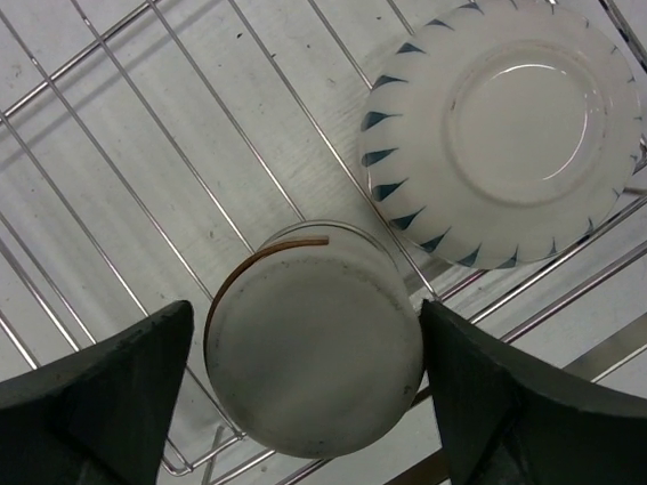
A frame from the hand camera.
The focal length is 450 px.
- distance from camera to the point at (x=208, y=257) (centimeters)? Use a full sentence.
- By my estimate, the point at (x=208, y=257) is 24.1 centimeters from the camera.
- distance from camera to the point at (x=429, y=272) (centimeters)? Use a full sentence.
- By my estimate, the point at (x=429, y=272) is 23.6 centimeters from the camera.
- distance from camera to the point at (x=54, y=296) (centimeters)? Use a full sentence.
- By my estimate, the point at (x=54, y=296) is 24.6 centimeters from the camera.
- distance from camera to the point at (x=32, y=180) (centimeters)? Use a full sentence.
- By my estimate, the point at (x=32, y=180) is 24.2 centimeters from the camera.
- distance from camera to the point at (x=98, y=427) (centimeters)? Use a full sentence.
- By my estimate, the point at (x=98, y=427) is 8.4 centimeters from the camera.
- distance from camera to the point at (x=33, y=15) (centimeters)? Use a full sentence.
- By my estimate, the point at (x=33, y=15) is 23.7 centimeters from the camera.
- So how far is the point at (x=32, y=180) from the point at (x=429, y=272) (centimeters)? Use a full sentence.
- The Euclidean distance from the point at (x=32, y=180) to the point at (x=429, y=272) measures 22.1 centimeters.
